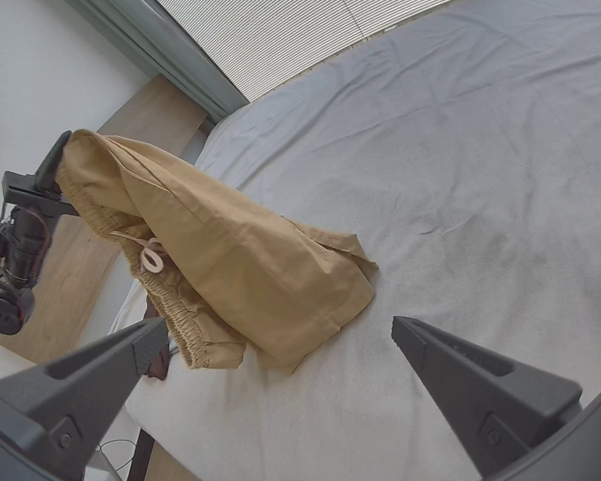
[INFO] distance camera to the spot at pixel x=110, y=310: 77 centimeters.
[INFO] 3D dist the spot at pixel x=156, y=98 to the spot at pixel x=476, y=273: 149 centimeters.
[INFO] 3D distance between the spot at pixel x=296, y=258 and the spot at pixel x=366, y=125: 42 centimeters.
[INFO] the spot at pixel x=337, y=302 depth from viewpoint: 34 centimeters.
[INFO] the spot at pixel x=192, y=306 depth value: 29 centimeters.
[INFO] the spot at pixel x=192, y=306 ↔ the spot at pixel x=110, y=310 distance: 79 centimeters.
[INFO] range to the spot at pixel x=366, y=125: 54 centimeters.
